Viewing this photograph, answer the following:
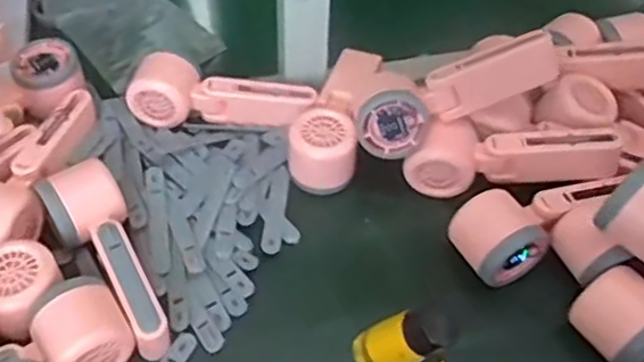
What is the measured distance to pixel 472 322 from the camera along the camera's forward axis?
1.736ft

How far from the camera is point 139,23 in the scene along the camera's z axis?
2.282 feet

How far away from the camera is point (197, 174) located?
587mm

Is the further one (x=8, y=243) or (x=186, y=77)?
(x=186, y=77)

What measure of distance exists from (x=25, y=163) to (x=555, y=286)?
16.73 inches

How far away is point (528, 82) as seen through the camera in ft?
1.883

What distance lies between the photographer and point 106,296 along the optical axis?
19.19 inches

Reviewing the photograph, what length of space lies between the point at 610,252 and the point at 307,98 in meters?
0.276

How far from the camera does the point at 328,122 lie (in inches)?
23.00

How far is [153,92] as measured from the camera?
2.001 ft

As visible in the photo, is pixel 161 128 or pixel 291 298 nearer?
pixel 291 298

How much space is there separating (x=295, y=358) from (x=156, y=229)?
0.151 meters

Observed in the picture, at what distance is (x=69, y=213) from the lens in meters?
0.522

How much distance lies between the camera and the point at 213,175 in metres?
0.587

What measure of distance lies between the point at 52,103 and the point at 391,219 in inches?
12.33

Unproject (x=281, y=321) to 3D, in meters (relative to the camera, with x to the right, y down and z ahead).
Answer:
(-0.030, 0.103, 0.519)

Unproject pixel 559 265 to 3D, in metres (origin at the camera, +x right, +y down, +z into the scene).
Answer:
(0.181, 0.065, 0.549)

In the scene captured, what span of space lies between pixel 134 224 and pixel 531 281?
0.311 meters

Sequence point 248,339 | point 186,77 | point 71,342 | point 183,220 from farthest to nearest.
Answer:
point 186,77 > point 183,220 > point 248,339 > point 71,342

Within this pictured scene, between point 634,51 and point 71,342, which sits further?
point 634,51

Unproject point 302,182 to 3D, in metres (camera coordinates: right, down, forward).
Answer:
(-0.017, 0.001, 0.590)

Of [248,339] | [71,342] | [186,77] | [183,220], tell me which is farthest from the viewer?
[186,77]

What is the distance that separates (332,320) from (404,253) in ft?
0.273
